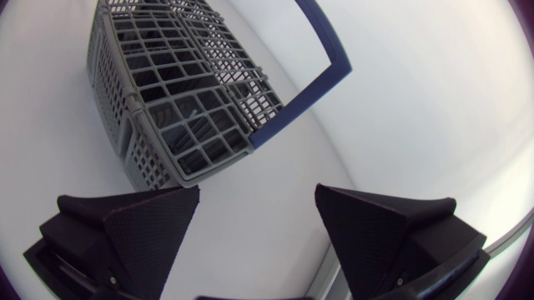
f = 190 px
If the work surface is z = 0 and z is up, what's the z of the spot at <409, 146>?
24.3 centimetres
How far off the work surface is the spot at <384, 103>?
22.4 centimetres
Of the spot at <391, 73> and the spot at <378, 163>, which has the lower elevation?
the spot at <378, 163>
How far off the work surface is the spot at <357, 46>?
24.5 centimetres
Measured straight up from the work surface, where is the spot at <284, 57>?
2.4 centimetres
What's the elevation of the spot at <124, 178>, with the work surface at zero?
0.0 centimetres
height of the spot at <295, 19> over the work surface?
13.6 centimetres
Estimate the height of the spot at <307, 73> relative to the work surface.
5.5 centimetres
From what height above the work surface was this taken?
20.8 centimetres
